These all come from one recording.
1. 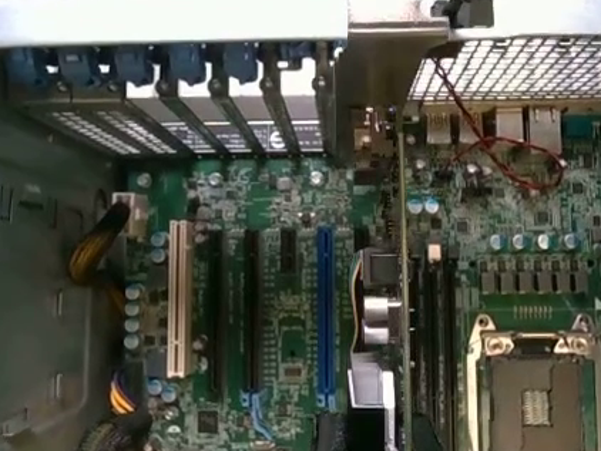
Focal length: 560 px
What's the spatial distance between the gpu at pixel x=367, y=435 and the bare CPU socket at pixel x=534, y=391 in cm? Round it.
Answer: 23 cm
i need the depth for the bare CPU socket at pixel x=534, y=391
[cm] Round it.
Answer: 30 cm
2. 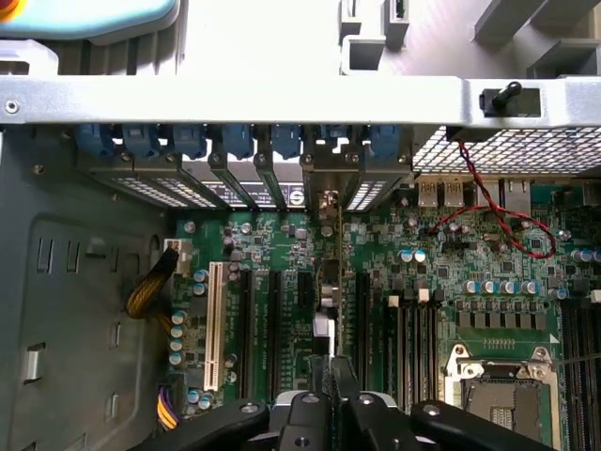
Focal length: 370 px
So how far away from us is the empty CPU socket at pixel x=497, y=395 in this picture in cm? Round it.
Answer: 25 cm
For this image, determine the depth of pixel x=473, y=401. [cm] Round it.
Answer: 25 cm
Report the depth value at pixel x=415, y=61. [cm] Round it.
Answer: 30 cm
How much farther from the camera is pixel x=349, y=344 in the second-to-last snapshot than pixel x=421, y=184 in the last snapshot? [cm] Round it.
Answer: 6 cm
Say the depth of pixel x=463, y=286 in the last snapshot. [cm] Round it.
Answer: 26 cm
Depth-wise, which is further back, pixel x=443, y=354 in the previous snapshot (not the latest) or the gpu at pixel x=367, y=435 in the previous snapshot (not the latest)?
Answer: pixel x=443, y=354 in the previous snapshot (not the latest)
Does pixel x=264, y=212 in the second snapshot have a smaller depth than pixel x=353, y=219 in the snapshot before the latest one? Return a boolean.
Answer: true
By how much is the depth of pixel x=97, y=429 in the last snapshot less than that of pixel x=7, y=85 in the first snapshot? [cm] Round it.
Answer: 4 cm
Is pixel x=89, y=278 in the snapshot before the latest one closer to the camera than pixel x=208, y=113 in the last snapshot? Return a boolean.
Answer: false
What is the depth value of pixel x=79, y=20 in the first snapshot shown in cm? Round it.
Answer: 18 cm
